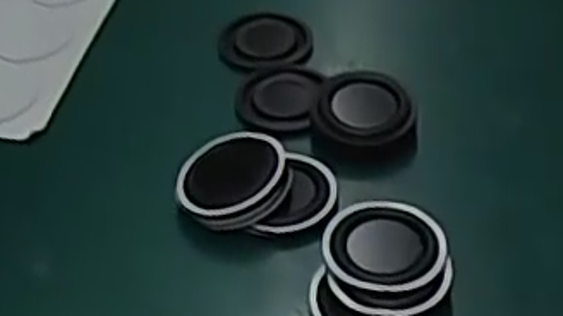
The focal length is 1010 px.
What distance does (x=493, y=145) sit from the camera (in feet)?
1.219

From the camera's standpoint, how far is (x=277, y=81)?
1.328 feet

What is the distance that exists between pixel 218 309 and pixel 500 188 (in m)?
0.110

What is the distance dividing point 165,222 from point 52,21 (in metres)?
0.138

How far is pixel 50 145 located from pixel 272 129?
84 mm

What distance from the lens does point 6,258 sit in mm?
345

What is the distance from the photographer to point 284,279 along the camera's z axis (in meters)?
0.335

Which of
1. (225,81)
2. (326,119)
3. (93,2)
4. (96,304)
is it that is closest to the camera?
(96,304)

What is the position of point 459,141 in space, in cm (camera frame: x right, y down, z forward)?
(6.6, -0.6, 37.1)

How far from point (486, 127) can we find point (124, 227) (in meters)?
0.139

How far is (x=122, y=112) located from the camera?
391 millimetres

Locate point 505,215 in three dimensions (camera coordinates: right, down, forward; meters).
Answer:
(0.079, 0.020, 0.351)

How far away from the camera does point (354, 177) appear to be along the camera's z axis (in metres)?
0.369

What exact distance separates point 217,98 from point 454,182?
0.102m

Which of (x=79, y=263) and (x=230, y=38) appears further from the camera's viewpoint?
(x=230, y=38)

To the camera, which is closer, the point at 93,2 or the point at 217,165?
the point at 217,165

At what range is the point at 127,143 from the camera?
37.9 centimetres

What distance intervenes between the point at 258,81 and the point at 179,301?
114mm

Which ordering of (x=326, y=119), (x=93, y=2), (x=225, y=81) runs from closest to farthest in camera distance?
(x=326, y=119), (x=225, y=81), (x=93, y=2)

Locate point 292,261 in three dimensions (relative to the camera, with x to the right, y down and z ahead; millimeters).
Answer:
(4, 35, 339)

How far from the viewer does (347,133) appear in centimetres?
37.1

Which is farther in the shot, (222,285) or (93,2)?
(93,2)

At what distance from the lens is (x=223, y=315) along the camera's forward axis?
32.6 centimetres
